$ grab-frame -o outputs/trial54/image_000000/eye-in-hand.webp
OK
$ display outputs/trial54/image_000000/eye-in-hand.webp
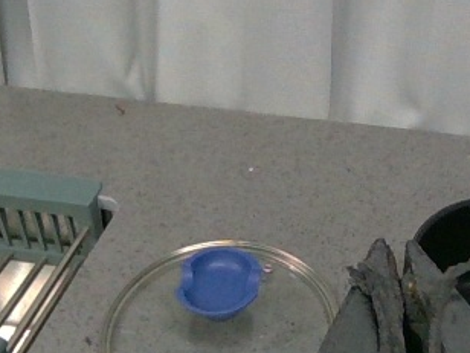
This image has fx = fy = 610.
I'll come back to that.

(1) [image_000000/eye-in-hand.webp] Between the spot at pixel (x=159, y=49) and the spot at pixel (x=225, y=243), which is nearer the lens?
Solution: the spot at pixel (x=225, y=243)
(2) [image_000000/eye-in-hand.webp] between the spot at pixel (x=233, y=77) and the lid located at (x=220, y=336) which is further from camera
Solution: the spot at pixel (x=233, y=77)
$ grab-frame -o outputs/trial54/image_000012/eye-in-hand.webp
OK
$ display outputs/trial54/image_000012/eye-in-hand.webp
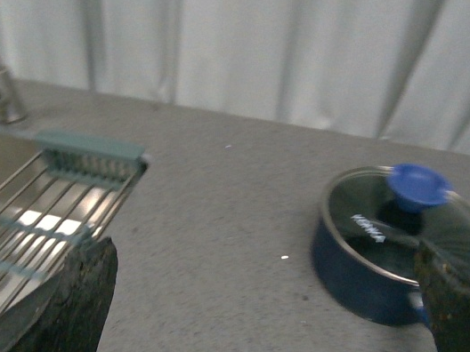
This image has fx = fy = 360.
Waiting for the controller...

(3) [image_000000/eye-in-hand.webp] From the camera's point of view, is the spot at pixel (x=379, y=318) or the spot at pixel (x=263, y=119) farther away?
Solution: the spot at pixel (x=263, y=119)
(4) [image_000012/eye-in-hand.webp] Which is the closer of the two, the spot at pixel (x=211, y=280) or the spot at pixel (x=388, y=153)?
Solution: the spot at pixel (x=211, y=280)
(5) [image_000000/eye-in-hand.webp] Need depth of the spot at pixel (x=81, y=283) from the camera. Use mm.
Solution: about 513 mm
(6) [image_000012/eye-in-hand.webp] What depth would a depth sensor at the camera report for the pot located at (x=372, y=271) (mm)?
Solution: about 322 mm
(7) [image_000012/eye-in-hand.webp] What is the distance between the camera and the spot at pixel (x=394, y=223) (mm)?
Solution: about 354 mm
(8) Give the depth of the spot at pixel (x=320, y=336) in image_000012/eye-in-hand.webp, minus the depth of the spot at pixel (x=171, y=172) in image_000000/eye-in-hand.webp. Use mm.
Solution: -275 mm
